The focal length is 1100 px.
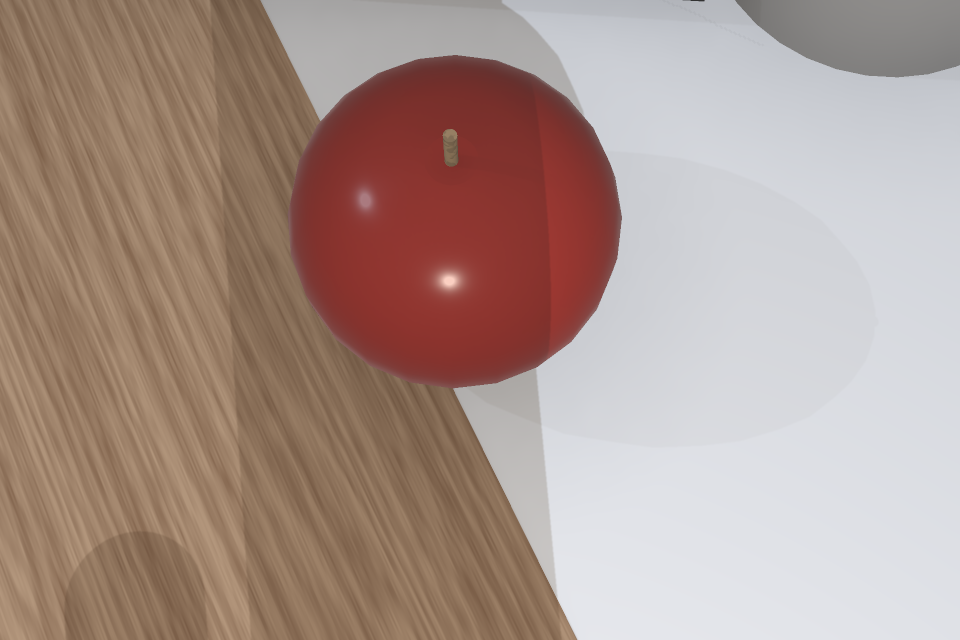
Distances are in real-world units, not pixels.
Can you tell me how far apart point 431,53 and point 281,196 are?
0.052 metres

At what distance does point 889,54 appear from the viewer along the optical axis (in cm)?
26.4

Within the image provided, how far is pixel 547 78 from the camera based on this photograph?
0.274m

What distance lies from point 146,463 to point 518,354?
92mm

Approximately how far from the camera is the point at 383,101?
0.207m

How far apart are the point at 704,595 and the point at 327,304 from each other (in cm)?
10.4

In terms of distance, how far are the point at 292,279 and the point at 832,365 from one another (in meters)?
0.127

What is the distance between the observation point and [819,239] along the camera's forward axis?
0.860ft

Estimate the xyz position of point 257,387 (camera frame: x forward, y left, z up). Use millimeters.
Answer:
(252, 51, -15)

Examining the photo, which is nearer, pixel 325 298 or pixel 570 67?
pixel 325 298

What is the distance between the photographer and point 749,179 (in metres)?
0.267

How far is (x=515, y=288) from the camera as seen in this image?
0.201m

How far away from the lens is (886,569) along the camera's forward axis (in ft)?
0.791

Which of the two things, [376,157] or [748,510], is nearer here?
[376,157]

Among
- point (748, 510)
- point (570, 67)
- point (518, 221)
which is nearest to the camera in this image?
point (518, 221)

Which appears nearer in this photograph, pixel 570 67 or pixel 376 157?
pixel 376 157

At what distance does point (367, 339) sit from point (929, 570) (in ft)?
0.437

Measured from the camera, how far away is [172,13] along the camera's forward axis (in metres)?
0.279

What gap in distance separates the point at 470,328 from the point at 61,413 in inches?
4.17

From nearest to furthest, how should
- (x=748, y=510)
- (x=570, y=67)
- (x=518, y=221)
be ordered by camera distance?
(x=518, y=221), (x=748, y=510), (x=570, y=67)

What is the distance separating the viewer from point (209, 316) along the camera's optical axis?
0.257 metres

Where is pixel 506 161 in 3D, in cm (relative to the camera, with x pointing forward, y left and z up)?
(20.0, -0.5, 2.9)

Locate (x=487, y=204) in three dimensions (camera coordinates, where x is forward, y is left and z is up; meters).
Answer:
(0.198, -0.001, 0.021)
